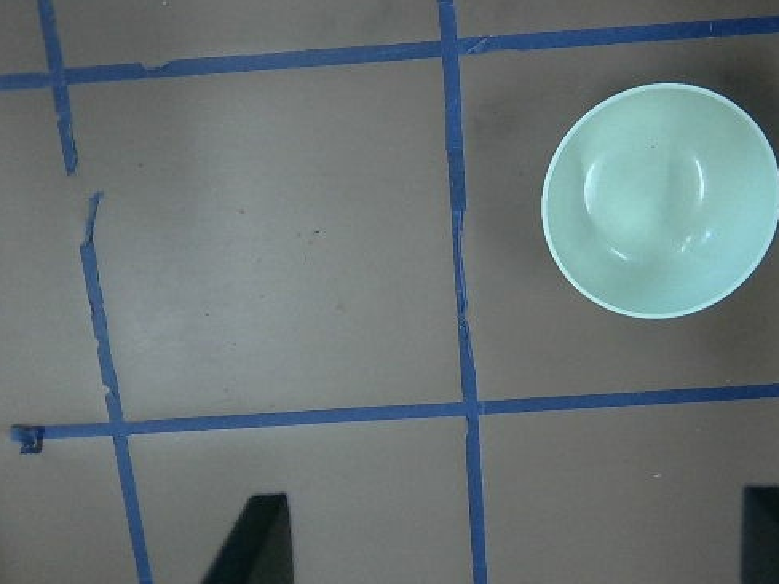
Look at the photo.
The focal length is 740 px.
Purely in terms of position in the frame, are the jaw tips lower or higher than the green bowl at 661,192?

lower

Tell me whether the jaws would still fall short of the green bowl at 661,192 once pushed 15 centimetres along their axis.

yes

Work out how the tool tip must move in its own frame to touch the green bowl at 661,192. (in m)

0.117 to the right; 0.053 up; 0.319 forward

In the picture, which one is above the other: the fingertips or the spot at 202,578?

the fingertips

